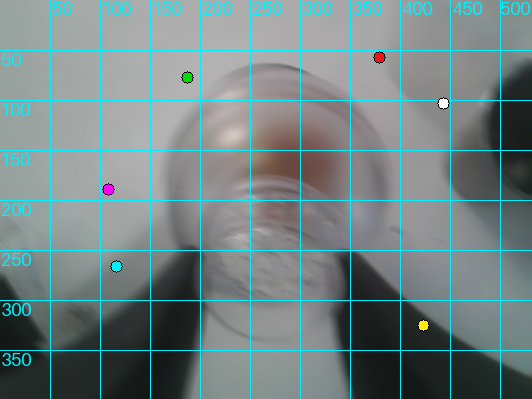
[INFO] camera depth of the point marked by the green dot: 38.0cm
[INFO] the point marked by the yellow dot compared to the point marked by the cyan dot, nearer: the point marked by the yellow dot
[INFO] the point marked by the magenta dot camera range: 37.5cm
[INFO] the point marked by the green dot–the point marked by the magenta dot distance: 12.6cm
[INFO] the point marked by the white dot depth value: 34.6cm
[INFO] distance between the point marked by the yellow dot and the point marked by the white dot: 30.4cm
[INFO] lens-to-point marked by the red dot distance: 35.8cm
